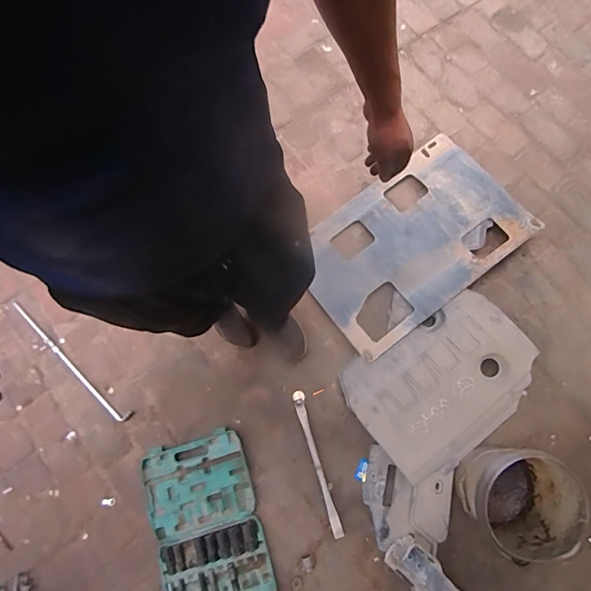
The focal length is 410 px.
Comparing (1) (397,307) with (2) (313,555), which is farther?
(1) (397,307)

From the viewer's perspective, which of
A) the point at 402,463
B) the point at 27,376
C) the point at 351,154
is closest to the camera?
the point at 402,463

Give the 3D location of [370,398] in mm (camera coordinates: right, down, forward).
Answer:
(229, 316, 1253)

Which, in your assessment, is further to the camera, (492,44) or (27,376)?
(492,44)

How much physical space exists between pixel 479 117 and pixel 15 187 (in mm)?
1731

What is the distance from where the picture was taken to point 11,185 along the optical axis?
0.30 m

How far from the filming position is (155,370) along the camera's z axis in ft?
4.43

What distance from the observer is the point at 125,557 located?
1166 mm

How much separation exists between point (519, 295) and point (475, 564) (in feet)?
2.77

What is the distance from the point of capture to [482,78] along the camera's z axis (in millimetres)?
1656

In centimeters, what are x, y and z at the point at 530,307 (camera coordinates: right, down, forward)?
(80.6, 4.2, 140.0)

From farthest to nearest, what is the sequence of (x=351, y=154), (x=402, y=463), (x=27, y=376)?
(x=351, y=154)
(x=27, y=376)
(x=402, y=463)

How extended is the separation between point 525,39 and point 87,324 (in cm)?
208.0

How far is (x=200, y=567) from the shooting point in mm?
1149

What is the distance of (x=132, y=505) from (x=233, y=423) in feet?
1.21

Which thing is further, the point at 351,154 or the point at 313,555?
the point at 351,154

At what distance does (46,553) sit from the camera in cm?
115.7

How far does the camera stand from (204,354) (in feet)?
4.46

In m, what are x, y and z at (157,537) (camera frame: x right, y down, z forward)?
(-0.396, 0.695, 1.174)

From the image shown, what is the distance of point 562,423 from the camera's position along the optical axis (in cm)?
127.9

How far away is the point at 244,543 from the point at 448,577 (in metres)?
0.57

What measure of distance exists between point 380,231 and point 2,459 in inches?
55.53

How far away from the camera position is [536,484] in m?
1.17
